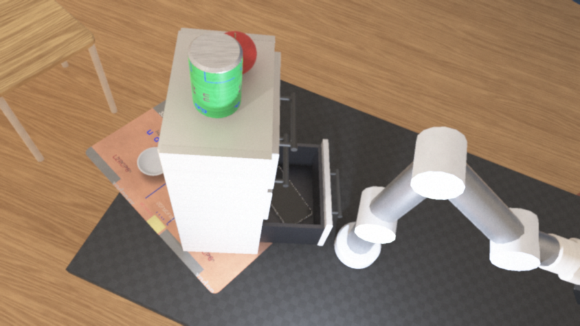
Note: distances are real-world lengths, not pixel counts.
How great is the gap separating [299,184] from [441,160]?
47.9cm

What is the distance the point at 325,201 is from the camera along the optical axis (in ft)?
3.135

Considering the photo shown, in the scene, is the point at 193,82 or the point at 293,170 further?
the point at 293,170

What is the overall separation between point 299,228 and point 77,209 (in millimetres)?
1284

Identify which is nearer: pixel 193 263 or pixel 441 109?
pixel 193 263

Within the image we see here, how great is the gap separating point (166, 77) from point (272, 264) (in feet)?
5.042

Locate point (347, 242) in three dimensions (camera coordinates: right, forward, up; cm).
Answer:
(12.7, 100.5, -17.7)

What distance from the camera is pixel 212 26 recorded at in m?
2.481

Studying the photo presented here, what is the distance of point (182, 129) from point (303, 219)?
1.485 ft

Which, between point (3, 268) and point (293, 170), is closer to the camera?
point (293, 170)

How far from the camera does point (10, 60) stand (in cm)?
164.1

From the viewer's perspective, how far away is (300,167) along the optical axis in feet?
3.660

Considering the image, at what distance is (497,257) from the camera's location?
2.565 ft

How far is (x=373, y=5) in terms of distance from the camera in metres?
2.726

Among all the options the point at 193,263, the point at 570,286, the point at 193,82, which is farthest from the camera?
the point at 570,286

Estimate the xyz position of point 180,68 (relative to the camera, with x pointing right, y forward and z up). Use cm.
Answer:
(-17.6, 72.9, 15.1)

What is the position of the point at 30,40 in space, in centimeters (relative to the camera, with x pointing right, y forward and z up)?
(-97.3, 169.9, 45.9)

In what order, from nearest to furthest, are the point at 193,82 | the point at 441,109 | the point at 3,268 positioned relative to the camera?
the point at 193,82
the point at 3,268
the point at 441,109

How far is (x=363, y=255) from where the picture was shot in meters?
1.000

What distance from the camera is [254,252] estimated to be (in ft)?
3.285

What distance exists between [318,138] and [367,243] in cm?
35.0

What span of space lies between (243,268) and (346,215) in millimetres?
276

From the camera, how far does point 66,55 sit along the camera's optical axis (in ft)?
5.535
